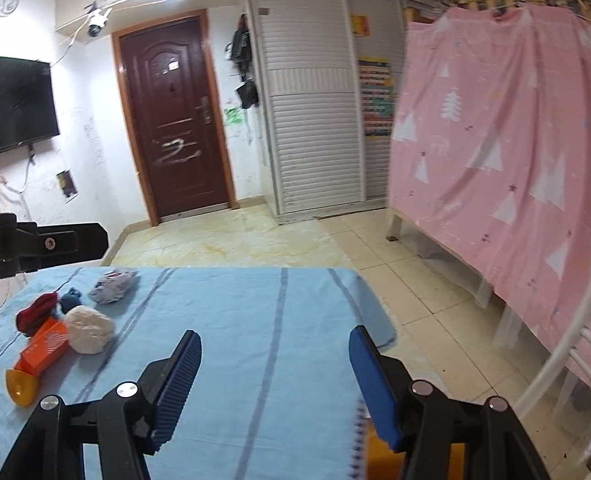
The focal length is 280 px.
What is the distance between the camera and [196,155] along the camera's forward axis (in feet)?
8.144

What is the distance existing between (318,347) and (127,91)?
9.049 ft

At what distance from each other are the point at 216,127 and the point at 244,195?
742mm

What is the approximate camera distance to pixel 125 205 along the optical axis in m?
2.431

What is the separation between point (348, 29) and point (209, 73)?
4.144 feet

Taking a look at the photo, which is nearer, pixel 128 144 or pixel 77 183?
pixel 77 183

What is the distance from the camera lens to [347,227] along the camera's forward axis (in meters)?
2.173

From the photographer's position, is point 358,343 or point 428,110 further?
point 428,110

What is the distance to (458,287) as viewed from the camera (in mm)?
1394

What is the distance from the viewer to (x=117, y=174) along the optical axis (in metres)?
2.274

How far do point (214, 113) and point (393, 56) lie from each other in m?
1.685

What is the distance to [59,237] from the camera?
0.090 metres

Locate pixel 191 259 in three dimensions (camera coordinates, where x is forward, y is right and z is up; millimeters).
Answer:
(1921, -743, -137)

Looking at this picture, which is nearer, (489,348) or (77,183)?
(489,348)

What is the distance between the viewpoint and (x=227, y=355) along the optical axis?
230 mm

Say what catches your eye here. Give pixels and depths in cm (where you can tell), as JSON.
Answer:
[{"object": "light blue cloth", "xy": [262, 341], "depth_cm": 24.3}, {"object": "white chair", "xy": [571, 347]}, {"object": "orange box", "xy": [46, 347], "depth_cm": 18.4}, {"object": "brown door", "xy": [175, 130], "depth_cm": 232.5}, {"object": "pink-curtained bed", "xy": [523, 157]}, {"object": "crumpled printed wrapper", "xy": [115, 286], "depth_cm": 29.1}]

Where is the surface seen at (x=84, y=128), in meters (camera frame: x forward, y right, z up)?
(1.746, -1.733, 0.994)

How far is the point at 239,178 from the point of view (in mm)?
2674
